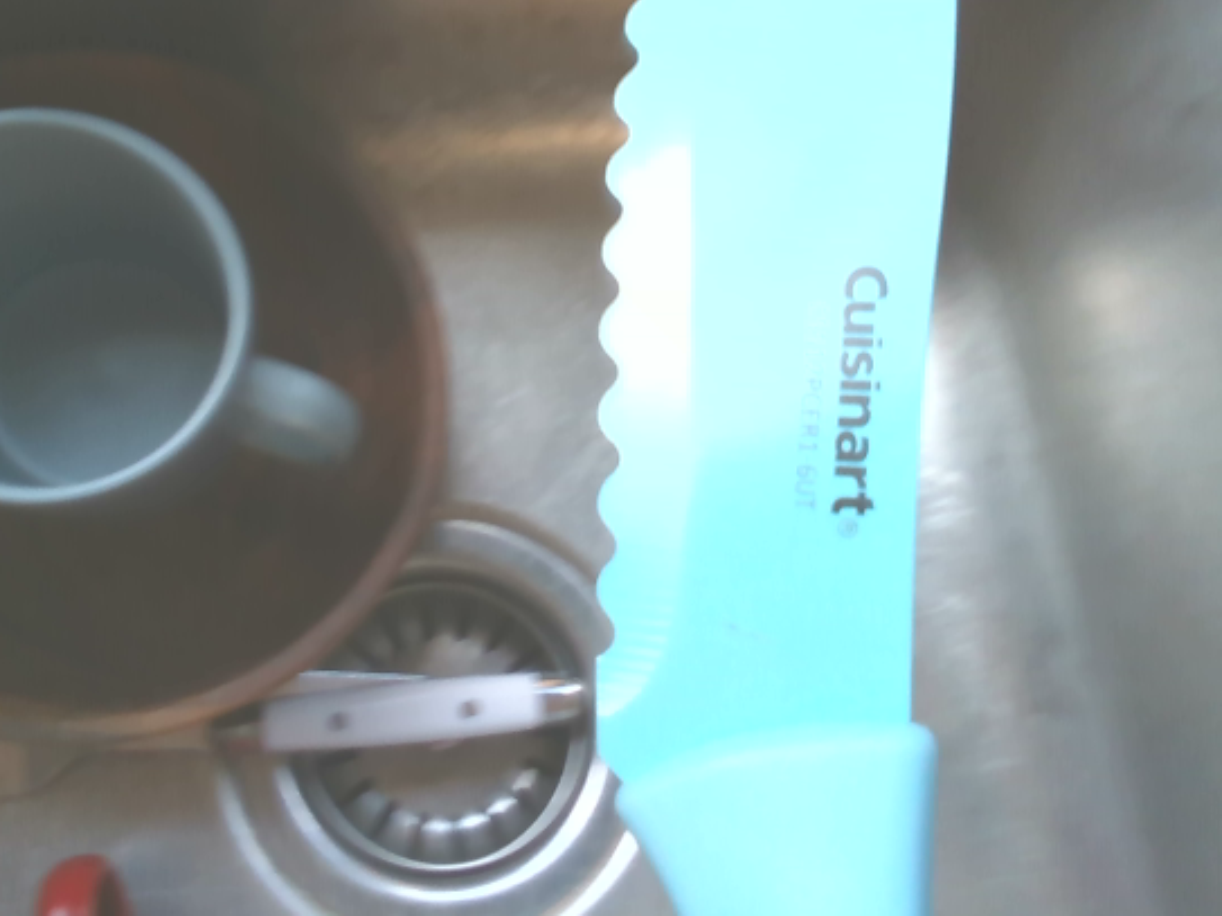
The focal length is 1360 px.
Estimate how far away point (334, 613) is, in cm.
32.5
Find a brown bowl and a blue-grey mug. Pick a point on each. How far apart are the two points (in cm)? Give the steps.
Brown bowl: pixel (122, 626), depth ≈ 35.3 cm
Blue-grey mug: pixel (41, 309), depth ≈ 35.8 cm
Gap across the image ≈ 8.5 cm
Depth gap = 35.8 − 35.3 = 0.5 cm
Total distance = √(gap across the image² + depth gap²) = √(8.5² + 0.5²) = 8.5 cm
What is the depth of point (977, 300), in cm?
40.4
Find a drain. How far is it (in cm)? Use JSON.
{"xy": [448, 806], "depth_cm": 37.4}
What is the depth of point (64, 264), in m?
0.360
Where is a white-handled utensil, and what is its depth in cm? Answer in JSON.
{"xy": [421, 712], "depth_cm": 36.2}
